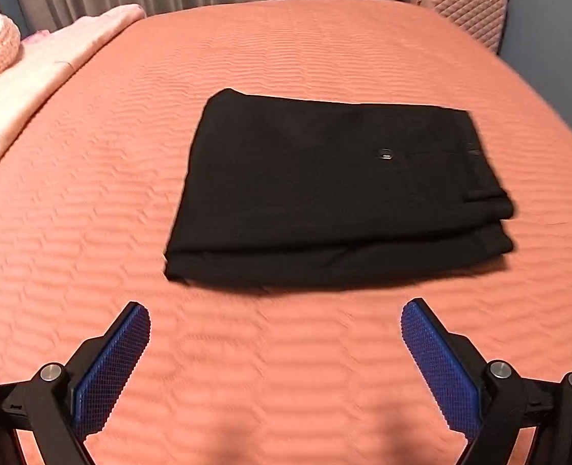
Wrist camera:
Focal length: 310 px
**Depth to the surface at (130,226), please.**
Around 29.6 cm

**Can you tell how far the surface at (274,223) is from the camera?**
Around 24.9 cm

**Kindly provide the distance between the surface at (480,448) and the surface at (379,329).**
Around 19.0 cm

